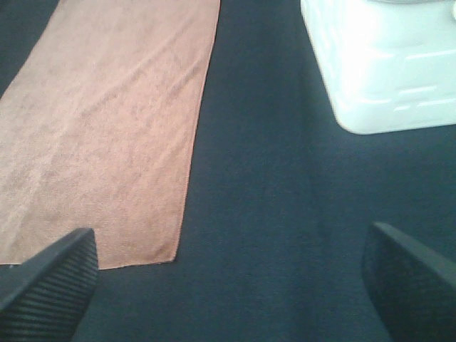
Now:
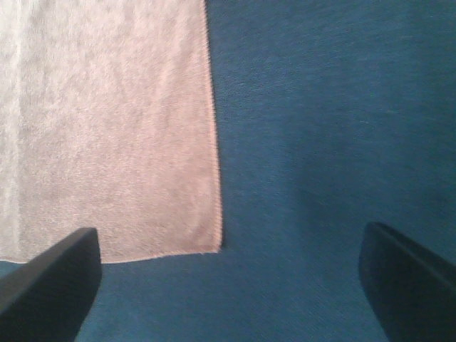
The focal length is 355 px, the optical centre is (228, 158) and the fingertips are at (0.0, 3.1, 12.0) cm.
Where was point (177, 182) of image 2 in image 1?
[152, 217]
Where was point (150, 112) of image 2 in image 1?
[147, 175]
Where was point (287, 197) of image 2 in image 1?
[225, 233]
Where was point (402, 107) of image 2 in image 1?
[293, 190]
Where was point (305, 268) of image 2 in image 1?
[227, 277]
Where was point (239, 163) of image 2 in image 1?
[197, 210]
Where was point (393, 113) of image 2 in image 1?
[288, 192]
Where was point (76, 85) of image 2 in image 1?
[99, 154]
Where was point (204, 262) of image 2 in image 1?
[158, 273]
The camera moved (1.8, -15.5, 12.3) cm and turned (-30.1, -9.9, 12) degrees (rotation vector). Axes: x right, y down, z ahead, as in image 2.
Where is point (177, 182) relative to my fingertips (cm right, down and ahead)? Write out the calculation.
In image 1: (152, 217)
Lens distortion: small
With the camera's turn undone = (152, 217) rotated by (30.1, 9.9, -12) degrees = (207, 35)
Shift in y = 35 - 182 = -147 px
Pixels from centre = 35 - 158 = -123 px
Depth = (focal length * move down - pixels from centre * move ahead) / shift = (355 * (-15.5) - (-123) * 12.3) / (-147) = (-5502.5 - (-1512.9)) / (-147) = -3989.6 / (-147) = 27.1 cm
Right of the camera = (x - centre x) * depth / focal length = (177 - 228) * 27.1 / 355 = -3.9 cm
Down from the camera = (y - centre y) * depth / focal length = (182 - 158) * 27.1 / 355 = 1.8 cm
Offset = (right, down, depth) - fingertips = (-3.9, 1.8, 27.1) - (0.0, 3.1, 12.0) = (-3.9, -1.3, 15.1) cm
Would closing now pinch that exact spot? no
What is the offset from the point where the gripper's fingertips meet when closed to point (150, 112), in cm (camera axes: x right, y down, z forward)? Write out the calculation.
In image 1: (147, 175)
Lens distortion: small
With the camera's turn undone = (147, 175) rotated by (30.1, 9.9, -12) degrees = (190, -10)
Shift in y = -10 - 112 = -122 px
Pixels from centre = -10 - 158 = -168 px
Depth = (focal length * move down - pixels from centre * move ahead) / shift = (355 * (-15.5) - (-168) * 12.3) / (-122) = (-5502.5 - (-2066.4)) / (-122) = -3436.1 / (-122) = 28.2 cm
Right of the camera = (x - centre x) * depth / focal length = (150 - 228) * 28.2 / 355 = -6.2 cm
Down from the camera = (y - centre y) * depth / focal length = (112 - 158) * 28.2 / 355 = -3.7 cm
Offset = (right, down, depth) - fingertips = (-6.2, -3.7, 28.2) - (0.0, 3.1, 12.0) = (-6.2, -6.8, 16.2) cm
Would closing now pinch that exact spot? no
